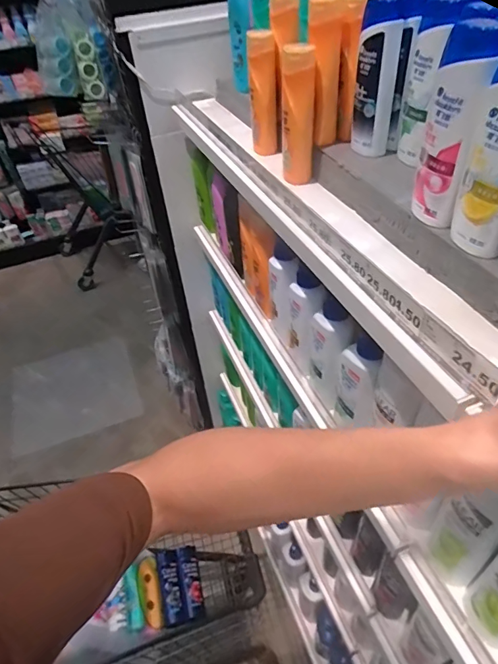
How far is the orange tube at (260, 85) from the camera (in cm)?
64.9
